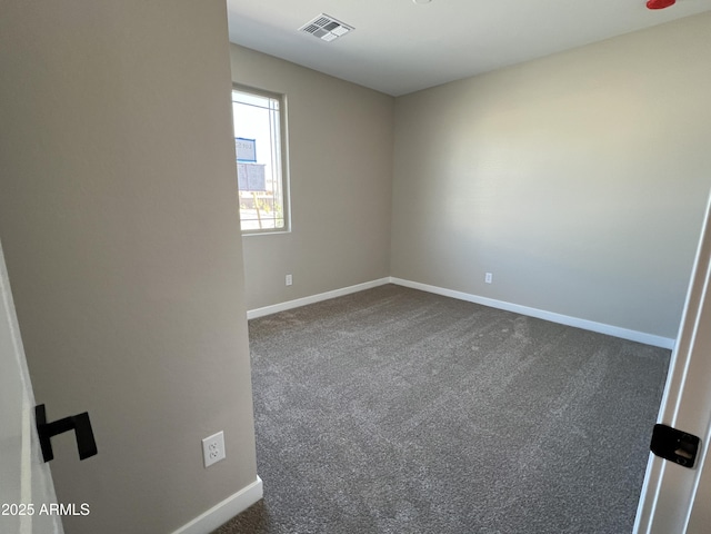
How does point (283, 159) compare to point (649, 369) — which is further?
point (283, 159)

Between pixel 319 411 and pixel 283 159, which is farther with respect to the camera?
pixel 283 159

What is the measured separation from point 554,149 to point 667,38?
3.46 ft

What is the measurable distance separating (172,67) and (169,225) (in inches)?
18.4

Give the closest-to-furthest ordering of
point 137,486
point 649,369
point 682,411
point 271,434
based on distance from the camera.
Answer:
point 682,411
point 137,486
point 271,434
point 649,369

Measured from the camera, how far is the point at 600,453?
1720mm

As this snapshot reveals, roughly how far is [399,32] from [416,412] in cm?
297

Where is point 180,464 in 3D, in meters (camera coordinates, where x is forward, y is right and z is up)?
(1.17, -0.62, -0.70)

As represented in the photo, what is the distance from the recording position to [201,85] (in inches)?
40.7

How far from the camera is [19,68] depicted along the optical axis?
2.46 ft

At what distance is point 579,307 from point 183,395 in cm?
365

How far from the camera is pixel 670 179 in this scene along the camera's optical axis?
274cm

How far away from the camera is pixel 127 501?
106 cm

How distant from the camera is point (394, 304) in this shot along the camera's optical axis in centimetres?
405

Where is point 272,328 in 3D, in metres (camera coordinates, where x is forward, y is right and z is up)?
(3.28, -0.83, -0.62)

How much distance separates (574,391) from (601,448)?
0.56 meters

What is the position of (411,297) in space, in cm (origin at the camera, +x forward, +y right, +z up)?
(433, 74, -40)

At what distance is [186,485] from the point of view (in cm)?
119

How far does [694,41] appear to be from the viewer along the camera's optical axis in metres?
2.52

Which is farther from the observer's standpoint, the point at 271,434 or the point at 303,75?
the point at 303,75

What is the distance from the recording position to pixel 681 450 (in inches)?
19.7

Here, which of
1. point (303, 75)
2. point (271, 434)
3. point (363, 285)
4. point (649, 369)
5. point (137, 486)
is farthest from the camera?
point (363, 285)

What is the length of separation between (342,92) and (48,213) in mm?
3722
